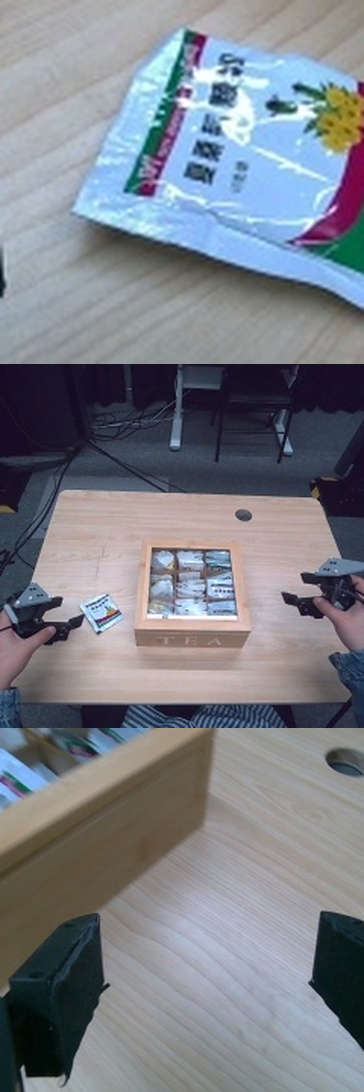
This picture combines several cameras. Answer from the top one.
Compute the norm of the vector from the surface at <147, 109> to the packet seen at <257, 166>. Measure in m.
0.033 meters
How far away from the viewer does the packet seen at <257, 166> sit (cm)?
17.1 centimeters
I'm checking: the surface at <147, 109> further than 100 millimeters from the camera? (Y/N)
Y
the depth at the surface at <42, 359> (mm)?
151 millimeters
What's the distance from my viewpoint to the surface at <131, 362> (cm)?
15.2 centimeters
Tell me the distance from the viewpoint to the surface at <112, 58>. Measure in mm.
198 millimeters
